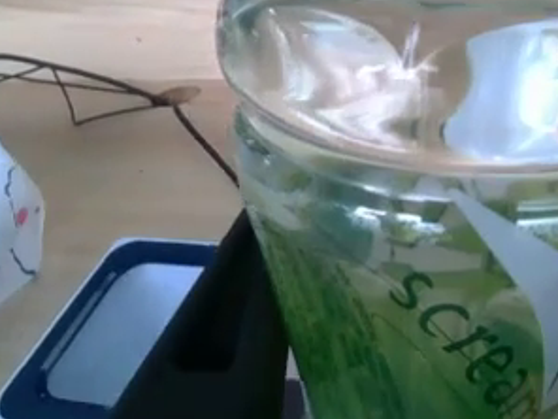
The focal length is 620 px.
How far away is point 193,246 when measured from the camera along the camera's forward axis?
0.933 ft

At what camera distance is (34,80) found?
0.74 metres

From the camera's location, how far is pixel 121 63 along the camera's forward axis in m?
0.71

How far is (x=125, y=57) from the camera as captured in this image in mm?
701

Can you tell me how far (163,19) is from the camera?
0.65m

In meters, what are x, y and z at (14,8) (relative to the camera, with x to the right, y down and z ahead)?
(-0.275, -0.215, 0.719)

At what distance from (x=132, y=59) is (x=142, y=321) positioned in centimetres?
49.6

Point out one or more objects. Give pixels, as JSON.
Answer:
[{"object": "green bottle", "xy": [472, 246]}]

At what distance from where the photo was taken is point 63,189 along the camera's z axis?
0.54m

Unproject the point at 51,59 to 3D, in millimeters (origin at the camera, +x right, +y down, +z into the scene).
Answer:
(-244, -166, 739)

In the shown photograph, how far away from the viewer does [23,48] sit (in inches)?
29.41

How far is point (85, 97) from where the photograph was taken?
70.2cm

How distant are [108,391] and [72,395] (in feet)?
0.04
